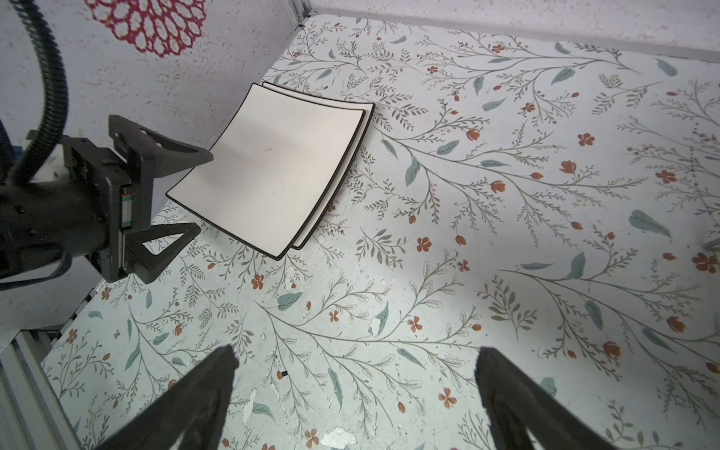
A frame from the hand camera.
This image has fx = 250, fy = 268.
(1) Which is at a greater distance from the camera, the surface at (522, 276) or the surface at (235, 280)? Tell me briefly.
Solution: That's the surface at (235, 280).
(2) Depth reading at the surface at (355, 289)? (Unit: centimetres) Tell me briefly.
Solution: Looks like 28.3 centimeters.
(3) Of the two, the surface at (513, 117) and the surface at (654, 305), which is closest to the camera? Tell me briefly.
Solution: The surface at (654, 305) is in front.
